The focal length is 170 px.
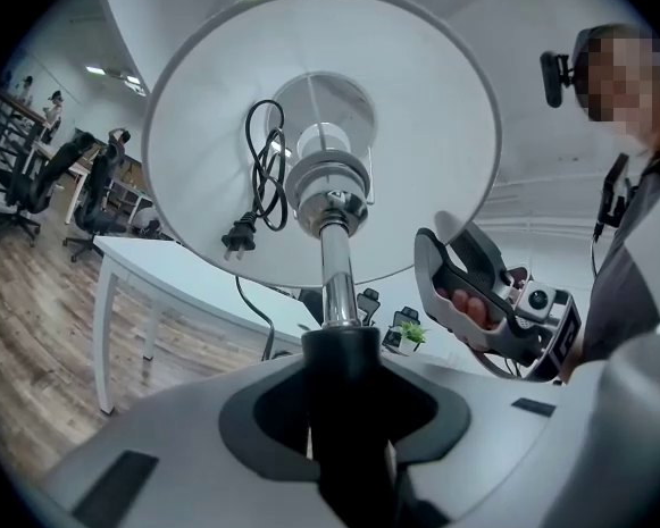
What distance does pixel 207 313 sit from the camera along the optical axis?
1.412ft

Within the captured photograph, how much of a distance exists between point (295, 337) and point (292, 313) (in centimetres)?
26.4

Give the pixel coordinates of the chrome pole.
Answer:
(335, 273)

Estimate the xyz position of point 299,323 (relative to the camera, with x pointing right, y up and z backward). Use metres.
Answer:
(-0.131, -0.248, -0.697)

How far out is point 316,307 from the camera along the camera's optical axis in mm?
2064

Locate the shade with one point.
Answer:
[429, 111]

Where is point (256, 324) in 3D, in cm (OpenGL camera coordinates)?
(-22.7, -18.3, -49.0)

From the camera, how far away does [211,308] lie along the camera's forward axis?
0.438m

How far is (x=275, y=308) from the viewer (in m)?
0.756

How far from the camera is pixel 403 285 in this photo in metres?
3.725

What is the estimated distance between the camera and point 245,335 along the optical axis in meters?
0.470

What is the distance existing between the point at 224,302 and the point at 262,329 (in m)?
0.161

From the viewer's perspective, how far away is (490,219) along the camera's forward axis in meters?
2.183

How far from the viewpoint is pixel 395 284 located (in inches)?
155.12
